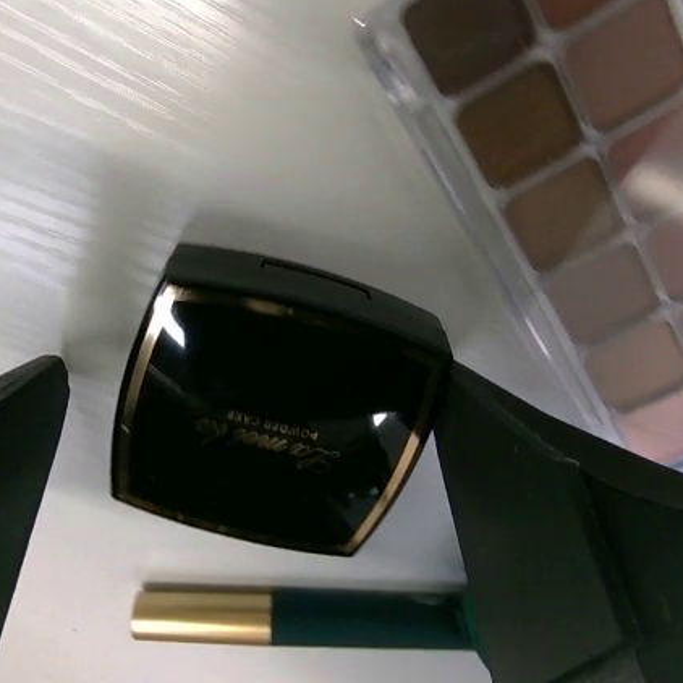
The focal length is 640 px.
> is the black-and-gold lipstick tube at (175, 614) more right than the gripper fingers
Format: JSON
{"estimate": false}
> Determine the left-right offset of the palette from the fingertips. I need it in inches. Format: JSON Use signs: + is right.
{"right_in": 2.2}
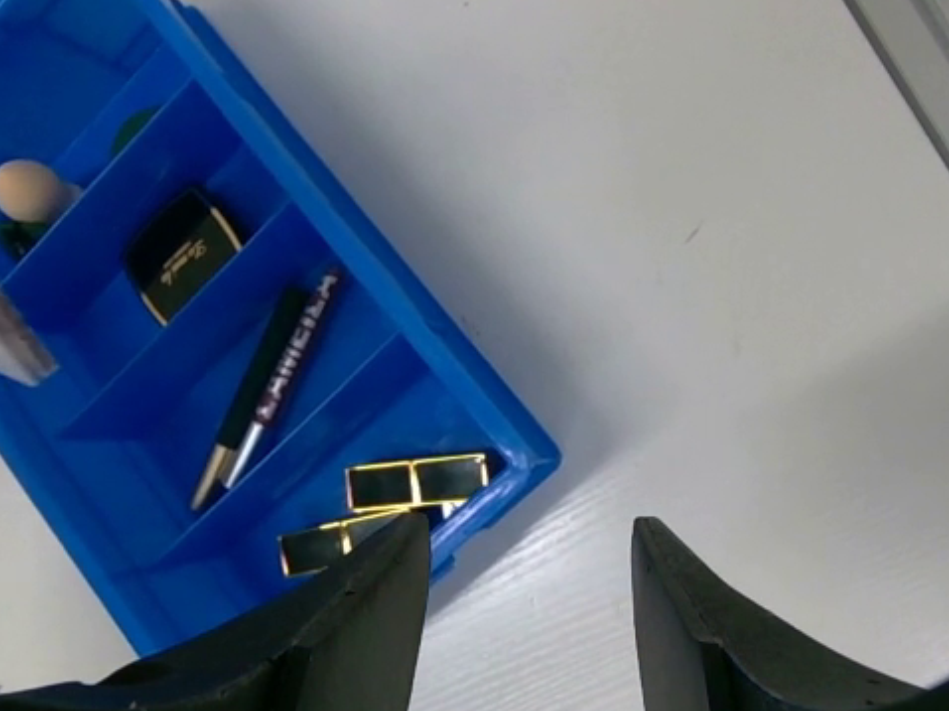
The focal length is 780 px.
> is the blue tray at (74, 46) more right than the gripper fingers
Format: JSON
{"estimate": false}
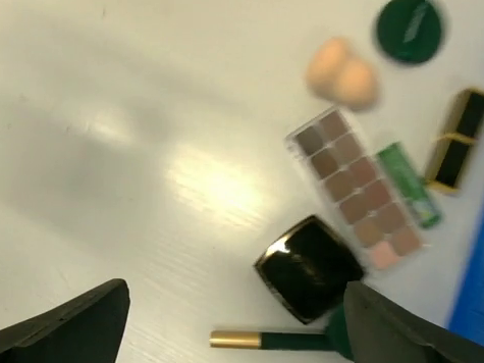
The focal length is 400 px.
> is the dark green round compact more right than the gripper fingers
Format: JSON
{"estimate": true}
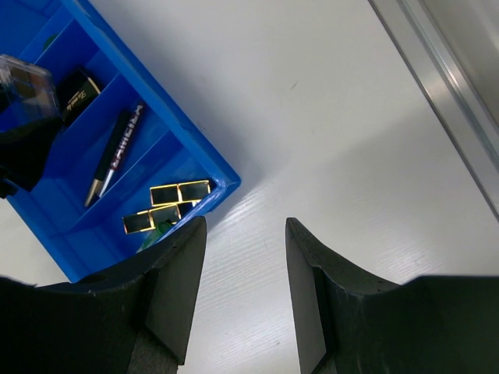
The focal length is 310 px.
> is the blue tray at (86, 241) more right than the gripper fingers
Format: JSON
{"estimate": false}
